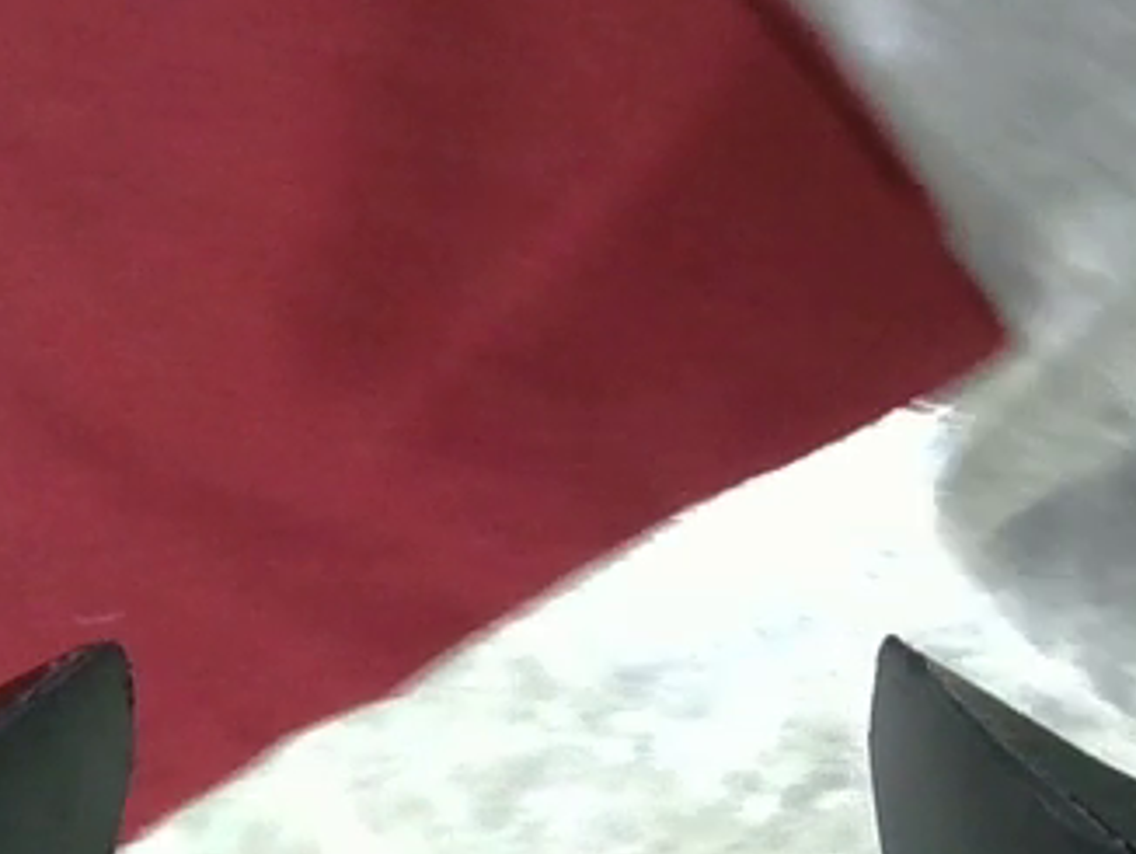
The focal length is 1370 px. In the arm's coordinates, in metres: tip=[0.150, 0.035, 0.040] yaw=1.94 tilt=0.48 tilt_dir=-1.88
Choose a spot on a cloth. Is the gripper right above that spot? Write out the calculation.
Cloth: at (179, 172)
Spot straight below the gripper: (595, 538)
Error right in the image ~ -0.054 m
Error up in the image ~ 0.040 m
Image right, in the arm's axes = (cos(yaw), sin(yaw)) = (cos(1.94), sin(1.94)) = (-0.361, 0.933)
Image up, in the arm's axes = (-sin(yaw), cos(yaw)) = (-0.933, -0.361)
Move = error right * image right + error up * image up = -0.054 * (-0.361, 0.933) + 0.040 * (-0.933, -0.361) = (-0.018, -0.065) m
New position = tip + move = (0.150, 0.035) + (-0.018, -0.065) = (0.132, -0.030) m
Length of the move = sqrt((-0.018)**2 + (-0.065)**2) = 0.067 m
Lined up (within 0.02 m)? 0.067 >= 0.02, so no
